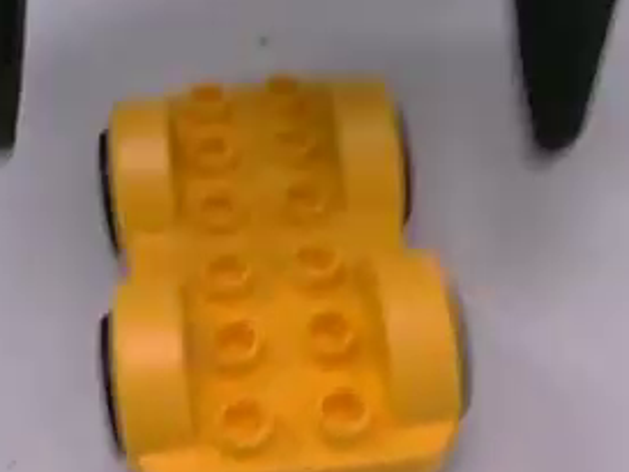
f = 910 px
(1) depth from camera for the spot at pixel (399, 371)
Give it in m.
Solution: 0.142 metres.
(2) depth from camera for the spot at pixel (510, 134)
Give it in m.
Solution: 0.222 metres.
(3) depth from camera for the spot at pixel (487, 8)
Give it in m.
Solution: 0.256 metres.
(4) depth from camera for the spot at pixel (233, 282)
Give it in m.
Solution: 0.157 metres.
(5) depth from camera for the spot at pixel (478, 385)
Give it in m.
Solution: 0.174 metres.
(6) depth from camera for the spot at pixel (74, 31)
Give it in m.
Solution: 0.251 metres.
